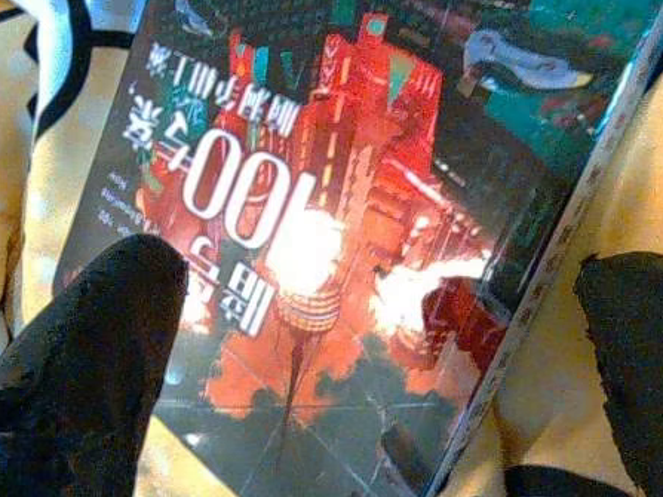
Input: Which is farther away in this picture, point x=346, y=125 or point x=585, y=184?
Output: point x=346, y=125
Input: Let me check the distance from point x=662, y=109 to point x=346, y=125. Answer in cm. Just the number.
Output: 6
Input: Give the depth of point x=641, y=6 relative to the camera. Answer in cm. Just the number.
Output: 9
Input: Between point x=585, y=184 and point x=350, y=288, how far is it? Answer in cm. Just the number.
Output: 5
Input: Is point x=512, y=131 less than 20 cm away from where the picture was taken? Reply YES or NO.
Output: YES
